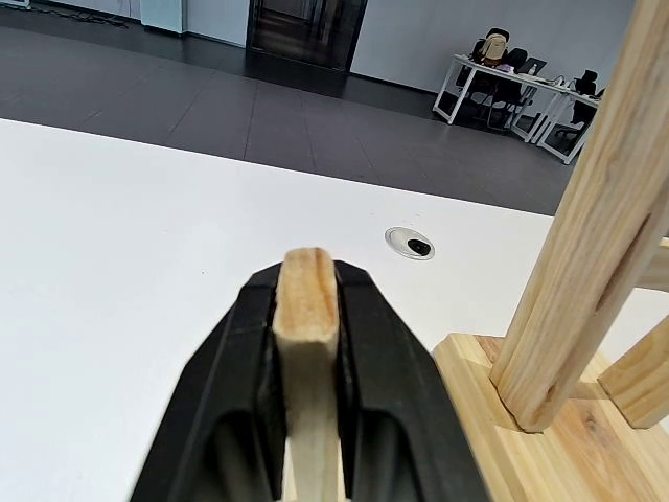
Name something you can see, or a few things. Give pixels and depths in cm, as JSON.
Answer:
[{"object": "short pale wooden crossbar", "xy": [306, 344], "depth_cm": 6.2}]

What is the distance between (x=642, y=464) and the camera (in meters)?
0.190

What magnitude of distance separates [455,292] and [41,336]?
1.077 ft

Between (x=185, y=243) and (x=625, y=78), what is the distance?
29.0 centimetres

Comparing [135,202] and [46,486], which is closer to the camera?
[46,486]

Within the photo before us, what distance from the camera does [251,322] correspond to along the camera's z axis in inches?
2.61

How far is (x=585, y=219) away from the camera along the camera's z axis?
0.429 feet

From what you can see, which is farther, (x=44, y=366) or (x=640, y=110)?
(x=44, y=366)

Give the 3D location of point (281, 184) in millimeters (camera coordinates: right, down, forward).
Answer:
(-60, -97, 401)

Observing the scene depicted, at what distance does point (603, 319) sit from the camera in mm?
139

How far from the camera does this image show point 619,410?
0.217m

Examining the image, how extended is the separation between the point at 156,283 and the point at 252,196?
0.160 m

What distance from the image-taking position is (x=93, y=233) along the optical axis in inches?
10.24

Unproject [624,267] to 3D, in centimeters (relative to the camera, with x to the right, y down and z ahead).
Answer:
(11.8, 0.3, 12.6)

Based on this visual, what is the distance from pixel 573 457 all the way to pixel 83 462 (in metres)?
0.260

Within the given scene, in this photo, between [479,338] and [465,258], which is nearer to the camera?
[479,338]

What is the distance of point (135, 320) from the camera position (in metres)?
0.211

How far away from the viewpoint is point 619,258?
125 millimetres
